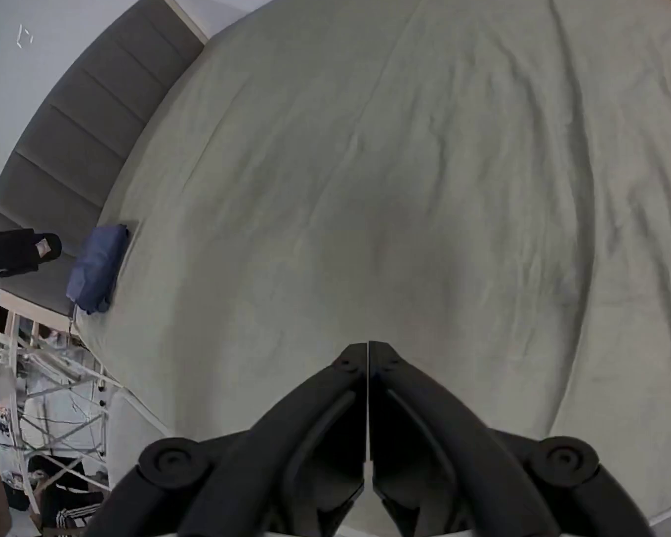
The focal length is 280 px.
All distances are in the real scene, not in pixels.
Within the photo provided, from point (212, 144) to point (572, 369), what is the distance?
0.502m

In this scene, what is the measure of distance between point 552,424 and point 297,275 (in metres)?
0.221

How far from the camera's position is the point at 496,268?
16.7cm

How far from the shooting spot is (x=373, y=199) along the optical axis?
0.226 metres

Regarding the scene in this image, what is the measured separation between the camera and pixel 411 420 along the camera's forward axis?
0.066 metres

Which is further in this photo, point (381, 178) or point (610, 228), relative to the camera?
point (381, 178)

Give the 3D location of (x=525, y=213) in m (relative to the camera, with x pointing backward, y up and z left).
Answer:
(-0.165, 0.035, -0.133)

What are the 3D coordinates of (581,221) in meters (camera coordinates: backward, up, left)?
(-0.143, 0.027, -0.171)

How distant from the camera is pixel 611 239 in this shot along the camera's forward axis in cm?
12.9

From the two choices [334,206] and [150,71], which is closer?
[334,206]

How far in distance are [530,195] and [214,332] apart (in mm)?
306

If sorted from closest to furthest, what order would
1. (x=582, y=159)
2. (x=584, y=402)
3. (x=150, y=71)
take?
(x=584, y=402), (x=582, y=159), (x=150, y=71)

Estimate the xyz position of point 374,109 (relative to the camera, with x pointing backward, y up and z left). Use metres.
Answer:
(-0.256, 0.163, -0.038)

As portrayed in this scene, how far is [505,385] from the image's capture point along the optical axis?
14.6cm

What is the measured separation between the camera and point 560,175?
15.6cm

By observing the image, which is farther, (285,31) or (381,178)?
(285,31)

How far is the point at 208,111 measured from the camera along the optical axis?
45.0cm

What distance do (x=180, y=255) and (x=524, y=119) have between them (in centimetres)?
40.9

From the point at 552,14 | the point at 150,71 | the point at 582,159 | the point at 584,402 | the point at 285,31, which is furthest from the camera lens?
the point at 150,71

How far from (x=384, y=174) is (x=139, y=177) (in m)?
0.588

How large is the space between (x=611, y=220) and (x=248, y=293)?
30.8cm

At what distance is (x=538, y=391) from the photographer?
134 mm

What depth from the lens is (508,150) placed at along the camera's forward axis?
0.592 ft
